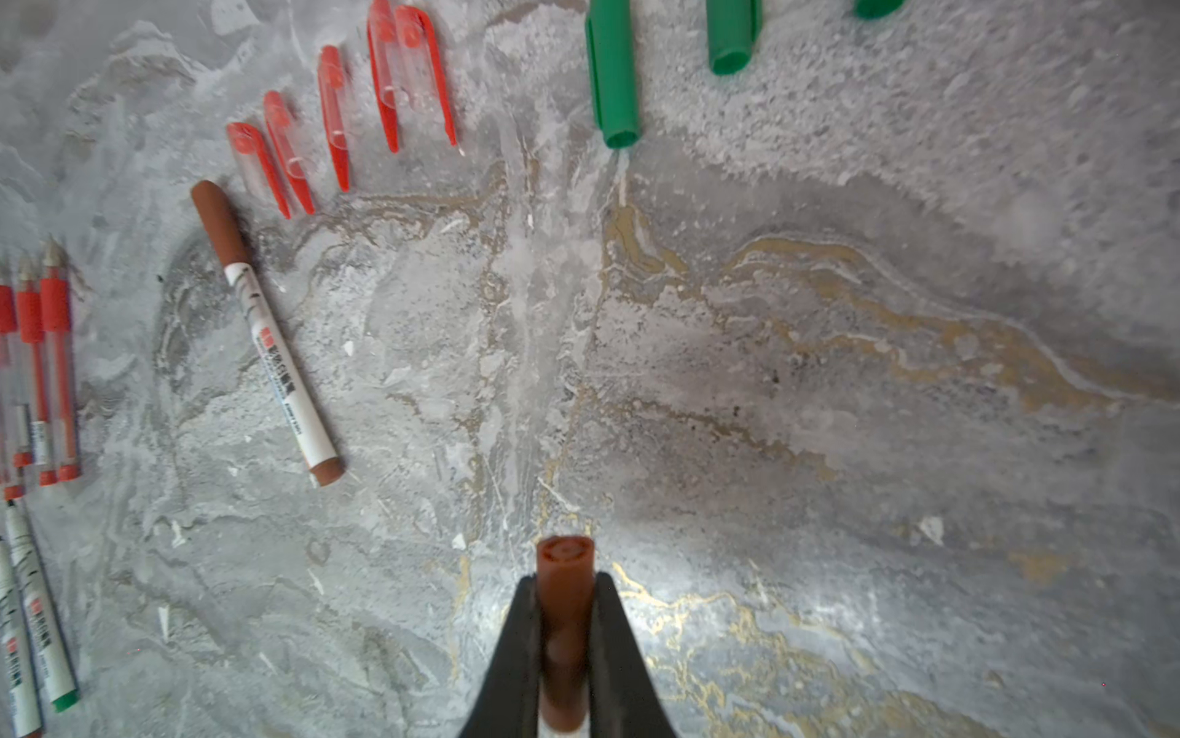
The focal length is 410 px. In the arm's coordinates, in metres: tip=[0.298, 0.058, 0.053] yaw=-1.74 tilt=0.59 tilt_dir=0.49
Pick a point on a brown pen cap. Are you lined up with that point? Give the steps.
Brown pen cap: at (566, 613)
Spot straight below the gripper: (605, 527)
Error right in the image ~ 0.007 m (measured parallel to the ground, though from here the point appears left of the landing spot)
Error up in the image ~ 0.006 m (measured parallel to the ground, though from here the point appears below the landing spot)
Image right, in the arm's axes = (cos(yaw), sin(yaw)) = (cos(-1.74), sin(-1.74)) = (-0.168, -0.986)
Image up, in the arm's axes = (-sin(yaw), cos(yaw)) = (0.986, -0.168)
Move = error right * image right + error up * image up = 0.007 * (-0.168, -0.986) + 0.006 * (0.986, -0.168) = (0.005, -0.008) m
Target = tip + move = (0.298, 0.058) + (0.005, -0.008) = (0.303, 0.050) m
Distance to move = sqrt(0.005**2 + (-0.008)**2) = 0.009 m
Lined up (within 0.02 m)? 0.009 < 0.02, so yes
